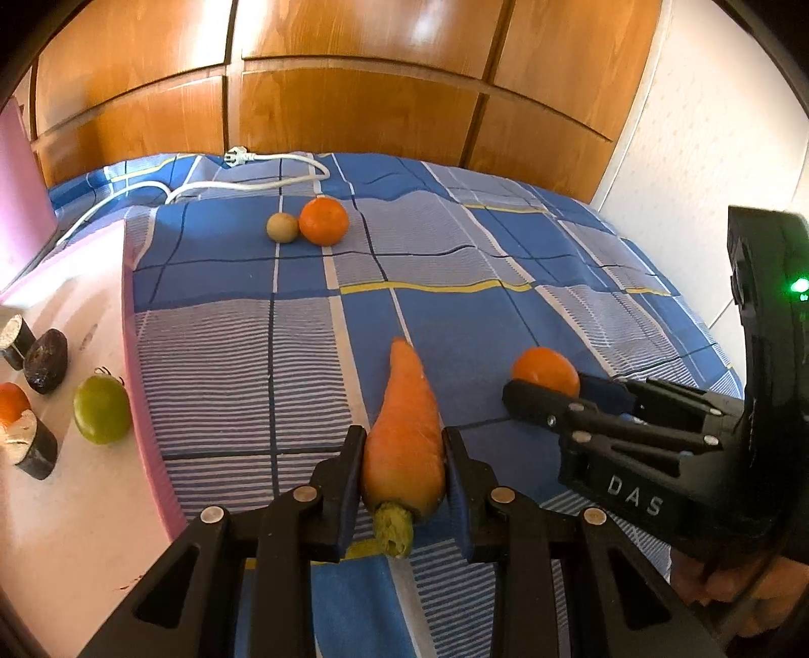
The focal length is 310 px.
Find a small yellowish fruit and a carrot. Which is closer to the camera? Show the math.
Small yellowish fruit: at (282, 227), depth ≈ 21.8 cm
Carrot: at (403, 462), depth ≈ 9.5 cm
Comparison: 9.5 < 21.8
Closer to the camera: carrot
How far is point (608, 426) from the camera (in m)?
0.093
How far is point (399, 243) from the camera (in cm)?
25.3
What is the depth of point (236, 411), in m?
0.132
